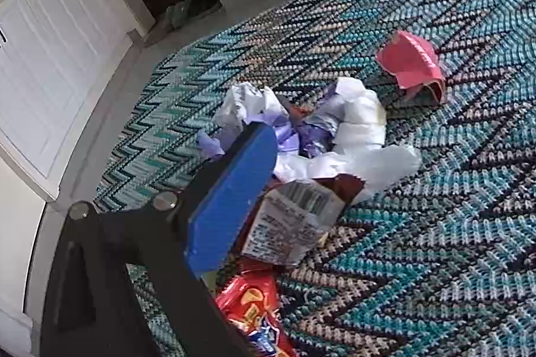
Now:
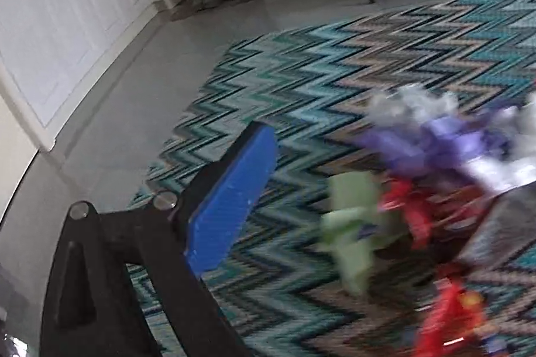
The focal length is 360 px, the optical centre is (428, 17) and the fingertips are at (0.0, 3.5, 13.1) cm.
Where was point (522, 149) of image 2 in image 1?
[343, 140]
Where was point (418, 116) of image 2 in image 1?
[240, 114]
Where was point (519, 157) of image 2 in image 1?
[339, 150]
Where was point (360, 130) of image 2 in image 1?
[216, 132]
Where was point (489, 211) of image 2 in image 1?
[257, 212]
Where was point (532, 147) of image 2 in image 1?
[354, 137]
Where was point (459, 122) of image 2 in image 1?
[274, 117]
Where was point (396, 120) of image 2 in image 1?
[227, 119]
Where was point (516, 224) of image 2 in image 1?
[285, 226]
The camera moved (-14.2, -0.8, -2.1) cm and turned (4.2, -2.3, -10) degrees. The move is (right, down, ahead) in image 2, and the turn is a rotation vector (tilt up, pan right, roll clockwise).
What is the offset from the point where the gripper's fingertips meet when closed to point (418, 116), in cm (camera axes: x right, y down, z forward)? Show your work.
In image 1: (240, 114)
Lens distortion: too large to triangulate
Depth ~ 27.1 cm
Right of the camera ~ -0.8 cm
Down from the camera ~ 7.6 cm
Offset = (right, down, depth) - fingertips = (-0.8, 7.6, 27.1) - (0.0, 3.5, 13.1) = (-0.8, 4.1, 14.0) cm
Would closing now pinch that exact spot? no
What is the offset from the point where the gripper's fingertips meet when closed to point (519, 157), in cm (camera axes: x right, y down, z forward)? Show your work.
In image 1: (339, 150)
Lens distortion: too large to triangulate
Depth ~ 25.8 cm
Right of the camera ~ 7.0 cm
Down from the camera ~ 10.8 cm
Offset = (right, down, depth) - fingertips = (7.0, 10.8, 25.8) - (0.0, 3.5, 13.1) = (7.0, 7.3, 12.7) cm
Would closing now pinch that exact spot? no
